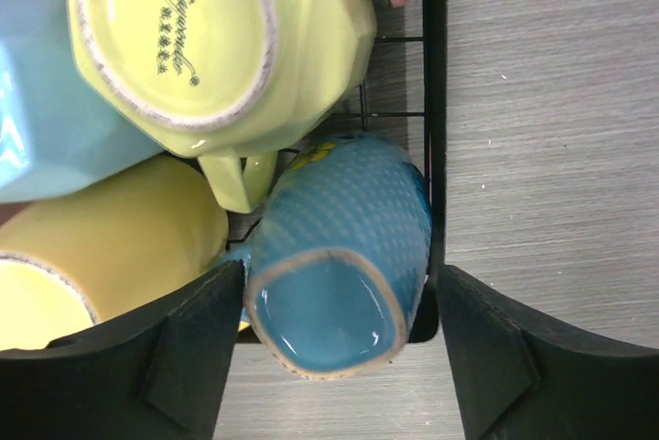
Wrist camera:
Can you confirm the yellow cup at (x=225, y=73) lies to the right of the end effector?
Nope.
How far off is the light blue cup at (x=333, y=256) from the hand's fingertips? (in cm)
2.5
